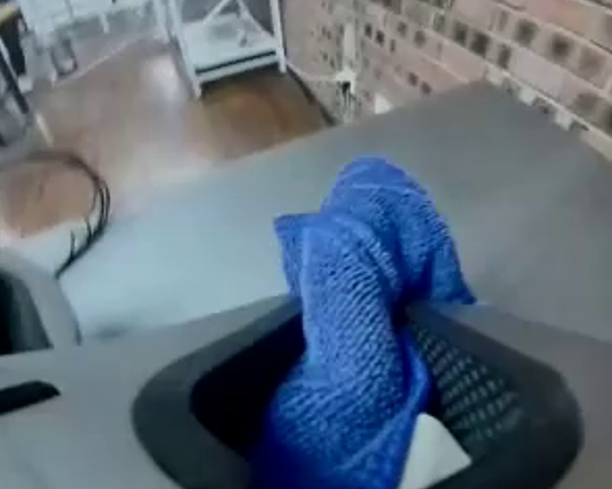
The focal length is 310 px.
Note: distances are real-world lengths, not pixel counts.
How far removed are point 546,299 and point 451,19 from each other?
0.604 metres

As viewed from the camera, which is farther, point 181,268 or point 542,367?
point 181,268

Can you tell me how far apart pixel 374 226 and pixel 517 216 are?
0.214 m

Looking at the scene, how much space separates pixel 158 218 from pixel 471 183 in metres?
0.296

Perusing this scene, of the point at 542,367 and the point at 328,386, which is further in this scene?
the point at 328,386

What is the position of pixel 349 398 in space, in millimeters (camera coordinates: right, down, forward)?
(11, 45, 91)

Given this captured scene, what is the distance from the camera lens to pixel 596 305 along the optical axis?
0.192 metres

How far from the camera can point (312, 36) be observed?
48.31 inches

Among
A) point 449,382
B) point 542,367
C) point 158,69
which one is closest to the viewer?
point 542,367

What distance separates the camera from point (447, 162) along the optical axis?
289 millimetres

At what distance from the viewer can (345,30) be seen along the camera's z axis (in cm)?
92.6

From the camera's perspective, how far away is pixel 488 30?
0.426m

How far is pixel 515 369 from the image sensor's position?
63 mm

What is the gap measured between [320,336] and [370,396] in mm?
23

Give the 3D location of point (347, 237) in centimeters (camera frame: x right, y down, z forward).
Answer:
(1.4, -0.2, 10.5)

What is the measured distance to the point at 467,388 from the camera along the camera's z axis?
0.082 m

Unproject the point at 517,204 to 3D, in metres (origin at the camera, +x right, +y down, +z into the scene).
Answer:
(0.195, -0.027, 0.252)

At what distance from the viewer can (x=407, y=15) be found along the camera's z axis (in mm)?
607

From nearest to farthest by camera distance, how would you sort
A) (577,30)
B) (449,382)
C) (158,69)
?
(449,382)
(577,30)
(158,69)

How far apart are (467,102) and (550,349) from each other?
37.8cm

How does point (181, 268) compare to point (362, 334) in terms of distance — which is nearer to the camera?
point (362, 334)

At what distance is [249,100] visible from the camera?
5.490 feet

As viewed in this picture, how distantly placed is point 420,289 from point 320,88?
1496 mm
